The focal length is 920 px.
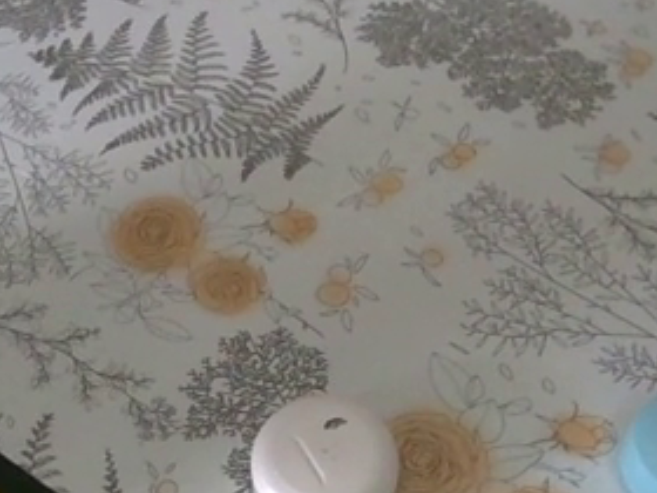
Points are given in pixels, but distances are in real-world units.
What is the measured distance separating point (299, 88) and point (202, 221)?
88 millimetres

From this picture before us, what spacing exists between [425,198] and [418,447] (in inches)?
4.52

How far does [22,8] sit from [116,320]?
209 mm

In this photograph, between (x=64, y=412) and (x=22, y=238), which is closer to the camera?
(x=64, y=412)

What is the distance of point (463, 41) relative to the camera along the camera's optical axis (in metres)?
0.46

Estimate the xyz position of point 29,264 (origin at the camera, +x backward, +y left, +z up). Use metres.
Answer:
(-0.376, 0.126, -0.007)

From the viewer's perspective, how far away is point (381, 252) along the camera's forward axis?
38.0 centimetres

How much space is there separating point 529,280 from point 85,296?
17.5 cm

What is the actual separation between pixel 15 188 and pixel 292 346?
15.0cm

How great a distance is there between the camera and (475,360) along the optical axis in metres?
0.35

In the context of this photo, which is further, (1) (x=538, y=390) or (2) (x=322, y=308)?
(2) (x=322, y=308)

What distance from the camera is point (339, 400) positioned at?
31.5 cm

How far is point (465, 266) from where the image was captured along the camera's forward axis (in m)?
0.38

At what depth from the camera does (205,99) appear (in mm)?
435

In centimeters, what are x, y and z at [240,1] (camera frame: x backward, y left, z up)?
(-47.8, 4.6, 12.2)

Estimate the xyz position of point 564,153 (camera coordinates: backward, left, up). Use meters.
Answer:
(-0.411, -0.097, 0.038)

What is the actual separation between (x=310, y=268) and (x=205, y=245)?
0.04 meters

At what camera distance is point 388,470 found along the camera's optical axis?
0.988 ft

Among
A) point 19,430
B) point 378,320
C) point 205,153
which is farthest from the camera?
point 205,153

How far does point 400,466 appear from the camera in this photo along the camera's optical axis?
30.7 centimetres

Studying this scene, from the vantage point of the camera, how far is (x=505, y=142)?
0.42 m

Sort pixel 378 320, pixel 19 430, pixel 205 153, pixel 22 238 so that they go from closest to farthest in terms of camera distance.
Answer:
pixel 19 430 < pixel 378 320 < pixel 22 238 < pixel 205 153

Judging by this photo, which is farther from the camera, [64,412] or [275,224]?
[275,224]
